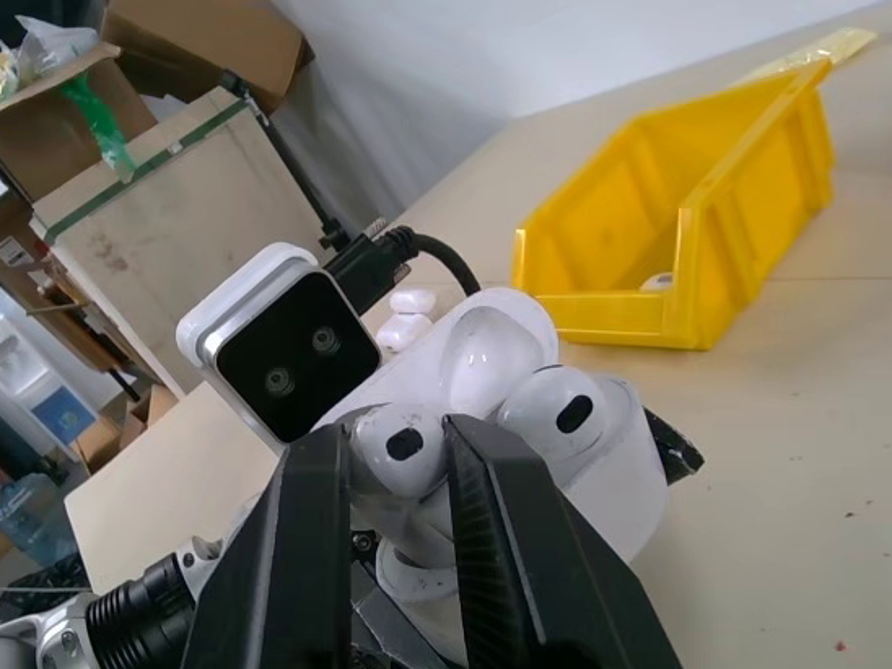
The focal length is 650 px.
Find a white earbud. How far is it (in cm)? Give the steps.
Pixel: (555, 411)
Opposite edges: (525, 381), (591, 447)
Size in the image = √((591 - 525)² + (447 - 381)²) = 93 px
Real size ≈ 1.8 cm
Distance = focal length × real size / size in the image = 650 × 1.8 / 93 = 12.6 cm
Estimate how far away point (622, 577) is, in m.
0.065
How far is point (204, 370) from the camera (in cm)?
19.0
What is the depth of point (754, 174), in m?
0.333
